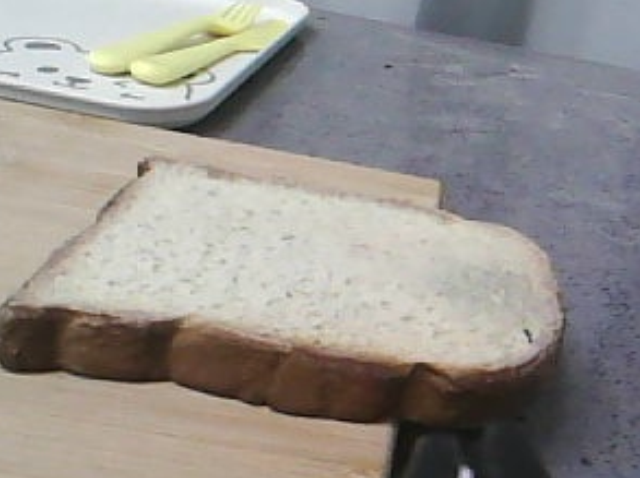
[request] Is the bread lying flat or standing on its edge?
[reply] The bread is lying flat.
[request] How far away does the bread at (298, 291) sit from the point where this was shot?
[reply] 29.2 cm
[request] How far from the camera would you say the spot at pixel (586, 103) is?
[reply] 62.9 cm
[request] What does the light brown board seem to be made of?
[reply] Wood
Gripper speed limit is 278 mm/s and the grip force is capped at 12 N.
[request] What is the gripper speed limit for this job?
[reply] 278 mm/s
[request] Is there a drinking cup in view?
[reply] No, there isn't.
